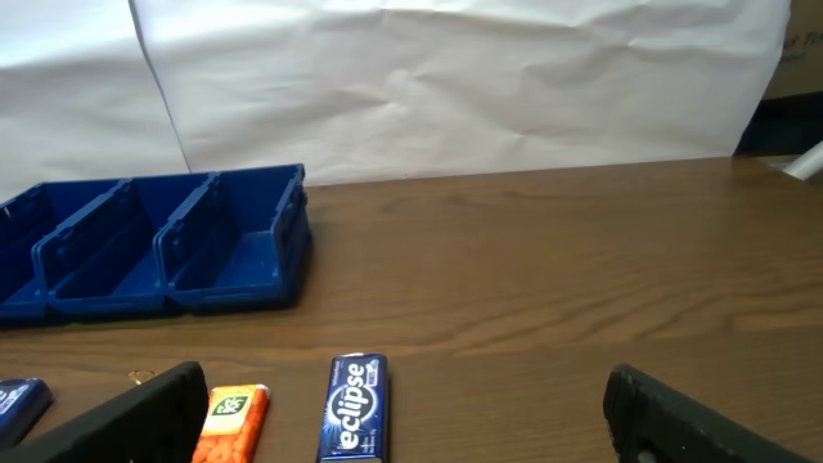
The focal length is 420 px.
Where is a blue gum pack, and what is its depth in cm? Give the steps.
Location: (354, 410)
Edge pixels: (325, 407), (388, 407)
Size in pixels = 388 − 325 = 63 px
Actual size ≈ 3.9 cm
Depth = focal length × actual size ÷ size in pixels = 420 × 3.9 ÷ 63 = 26.0 cm
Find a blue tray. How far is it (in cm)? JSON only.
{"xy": [246, 272], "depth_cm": 43.2}
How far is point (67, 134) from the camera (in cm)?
55.8
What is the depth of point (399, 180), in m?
0.616
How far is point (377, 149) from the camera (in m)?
0.587
